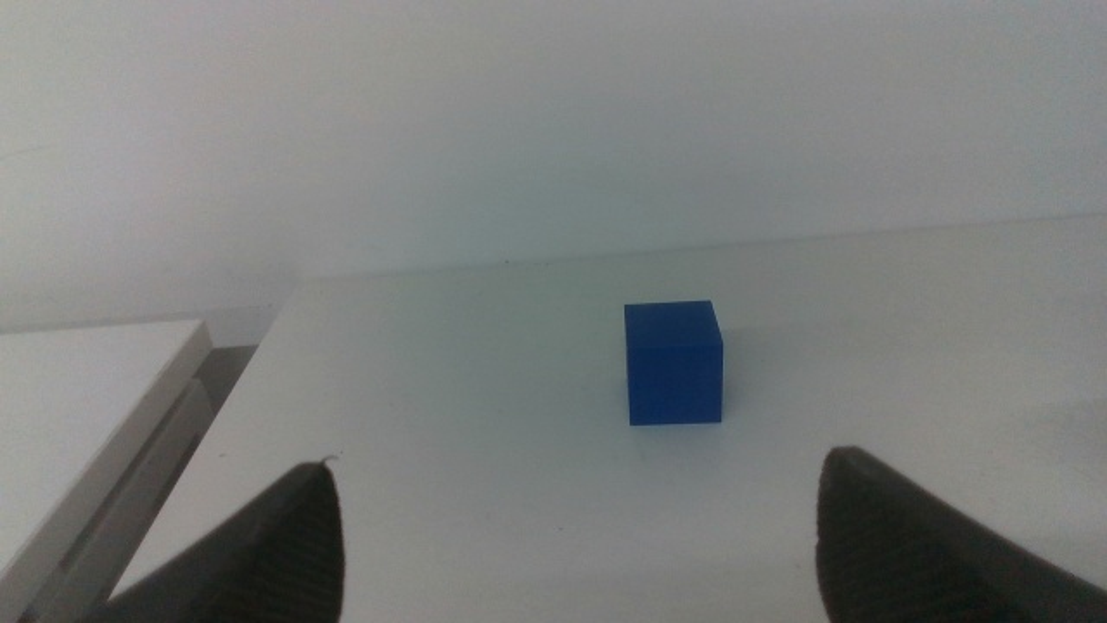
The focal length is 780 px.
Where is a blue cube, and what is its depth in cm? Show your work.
Position in the image: (671, 362)
Edge pixels: (672, 303), (677, 422)
Apparent size = √((677 − 672)² + (422 − 303)²) = 119 px
True size ≈ 6.6 cm
Distance = focal length × true size / apparent size = 780 × 6.6 / 119 = 43.3 cm
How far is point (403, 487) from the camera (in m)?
0.404
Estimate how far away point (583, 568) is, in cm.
34.4
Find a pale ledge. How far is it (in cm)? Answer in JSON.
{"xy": [104, 416], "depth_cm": 49.2}
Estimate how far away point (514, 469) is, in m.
0.409
